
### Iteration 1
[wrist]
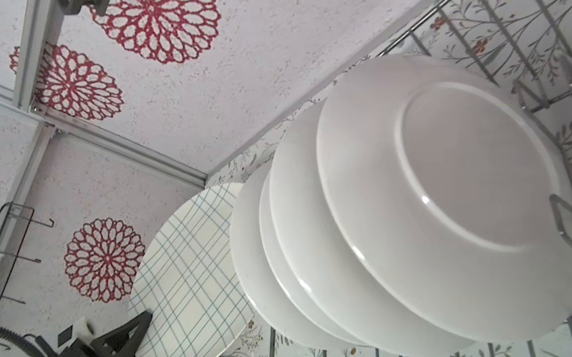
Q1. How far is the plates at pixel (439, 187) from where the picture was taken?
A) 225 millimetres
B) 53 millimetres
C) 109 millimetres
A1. A)

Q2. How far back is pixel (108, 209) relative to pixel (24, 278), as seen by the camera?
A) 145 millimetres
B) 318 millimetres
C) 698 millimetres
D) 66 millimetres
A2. A)


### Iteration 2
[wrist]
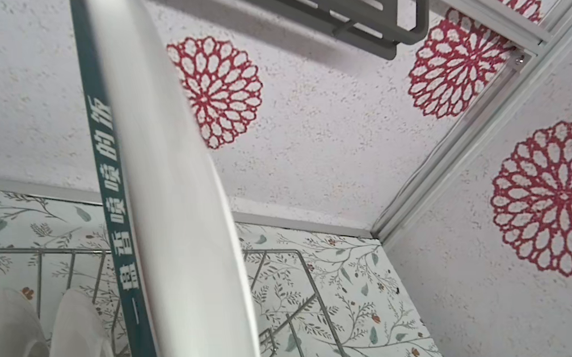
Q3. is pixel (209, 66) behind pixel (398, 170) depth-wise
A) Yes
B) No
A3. B)

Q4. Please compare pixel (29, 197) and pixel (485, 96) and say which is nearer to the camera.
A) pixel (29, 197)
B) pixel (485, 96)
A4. A)

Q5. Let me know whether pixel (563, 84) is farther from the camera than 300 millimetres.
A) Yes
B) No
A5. A)


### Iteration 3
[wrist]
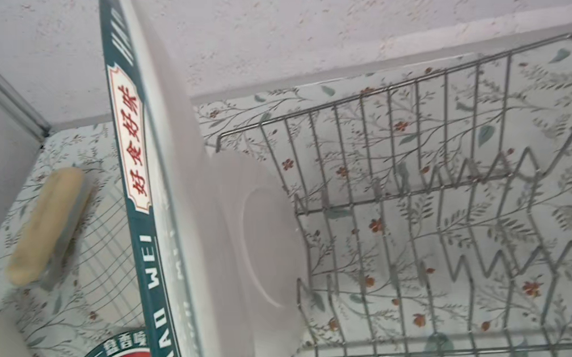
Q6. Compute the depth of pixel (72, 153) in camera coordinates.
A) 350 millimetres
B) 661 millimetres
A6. B)

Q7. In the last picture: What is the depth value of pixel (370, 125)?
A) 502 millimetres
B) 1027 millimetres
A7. A)

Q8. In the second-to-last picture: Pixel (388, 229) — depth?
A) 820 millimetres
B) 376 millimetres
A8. A)

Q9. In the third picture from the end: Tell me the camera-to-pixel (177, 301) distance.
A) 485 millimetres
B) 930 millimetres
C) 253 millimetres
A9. A)

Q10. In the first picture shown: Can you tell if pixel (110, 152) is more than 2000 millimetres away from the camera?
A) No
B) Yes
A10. A)

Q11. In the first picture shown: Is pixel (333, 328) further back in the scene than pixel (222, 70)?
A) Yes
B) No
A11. B)

